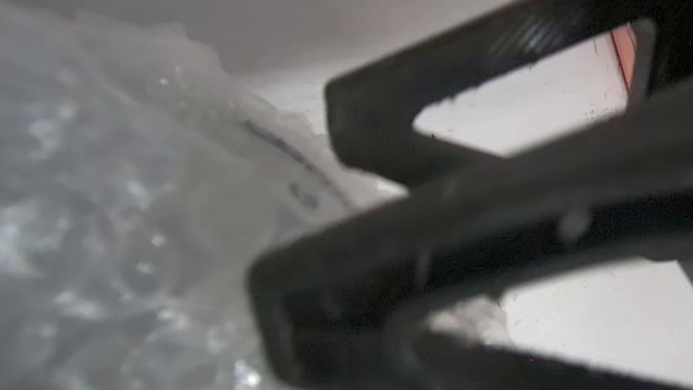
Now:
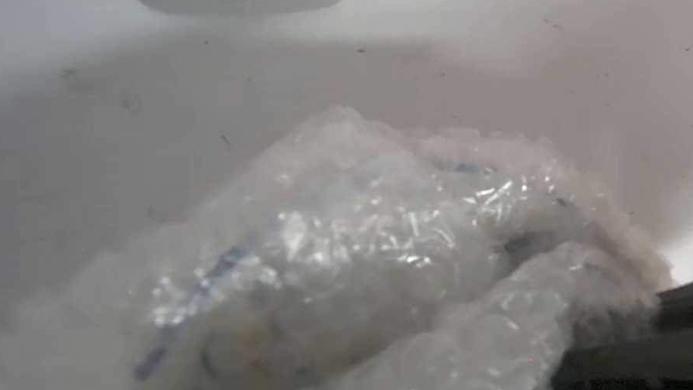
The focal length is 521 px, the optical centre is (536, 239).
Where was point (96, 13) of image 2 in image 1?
out of view
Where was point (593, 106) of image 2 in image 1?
out of view
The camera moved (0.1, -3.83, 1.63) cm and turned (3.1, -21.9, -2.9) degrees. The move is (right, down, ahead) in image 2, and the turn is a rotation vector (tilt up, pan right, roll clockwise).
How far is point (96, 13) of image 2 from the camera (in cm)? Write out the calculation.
In image 1: out of view, so can't triangulate
Depth by eye ≈ 12.1 cm
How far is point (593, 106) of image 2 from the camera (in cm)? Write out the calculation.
In image 1: out of view, so can't triangulate
Depth by eye ≈ 19.9 cm
